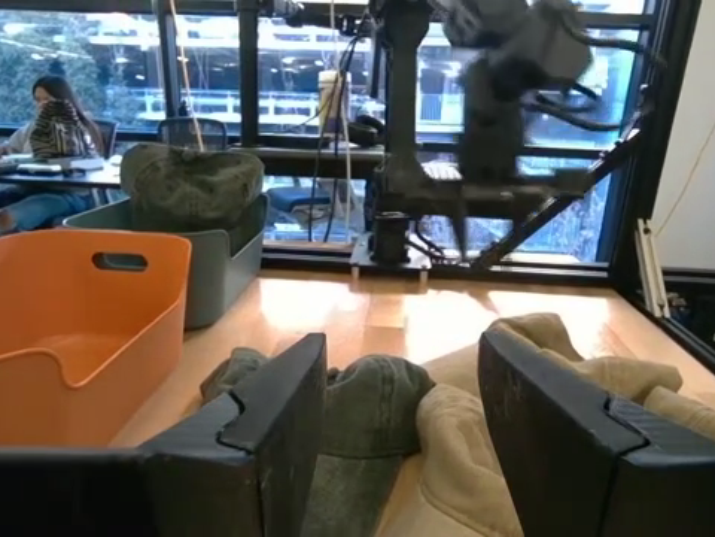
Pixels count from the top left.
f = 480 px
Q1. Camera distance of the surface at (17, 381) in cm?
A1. Approximately 25.5 centimeters

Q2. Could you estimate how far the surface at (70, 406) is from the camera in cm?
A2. Approximately 29.1 centimeters

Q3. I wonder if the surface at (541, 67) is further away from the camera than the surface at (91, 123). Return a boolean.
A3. False

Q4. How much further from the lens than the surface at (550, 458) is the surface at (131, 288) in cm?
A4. Approximately 42.9 centimeters

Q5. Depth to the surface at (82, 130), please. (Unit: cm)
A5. Approximately 239.8 centimeters

